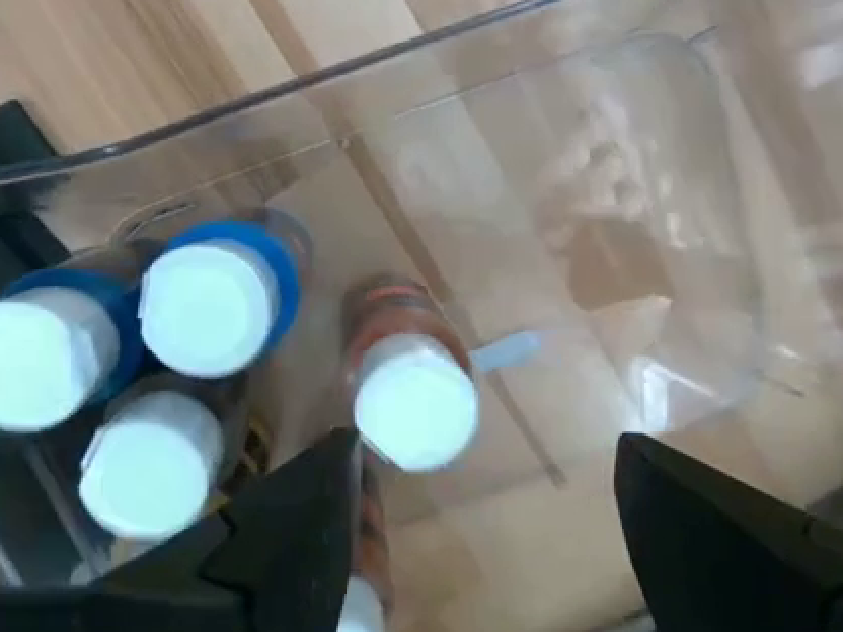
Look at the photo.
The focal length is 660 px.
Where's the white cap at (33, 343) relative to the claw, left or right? left
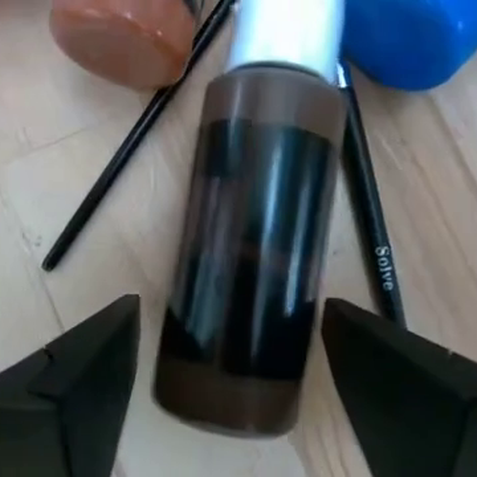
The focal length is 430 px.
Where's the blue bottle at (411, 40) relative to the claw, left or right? right
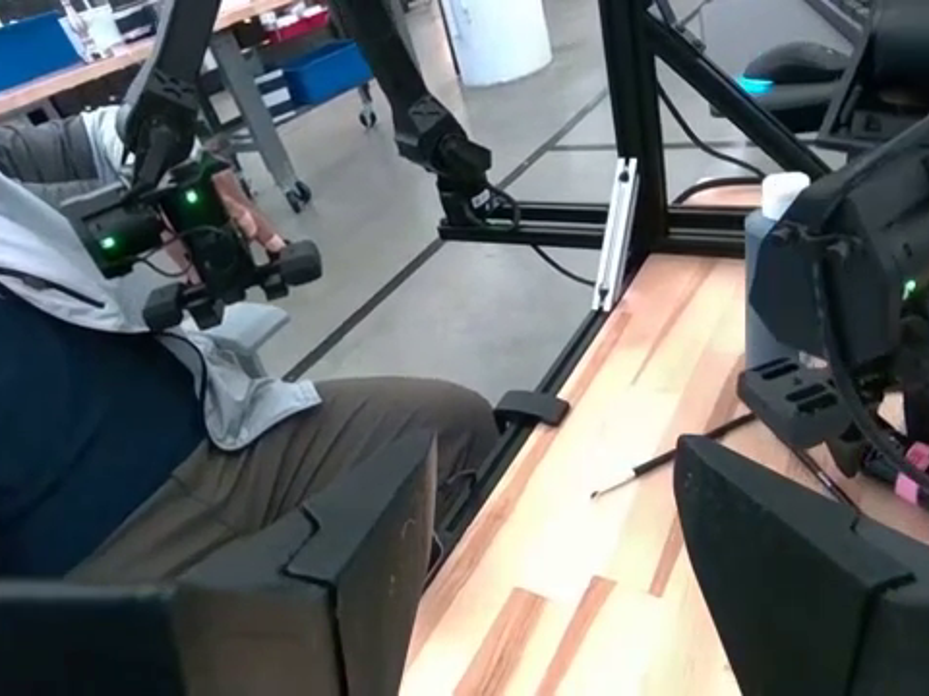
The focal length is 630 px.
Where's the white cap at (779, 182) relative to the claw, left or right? right
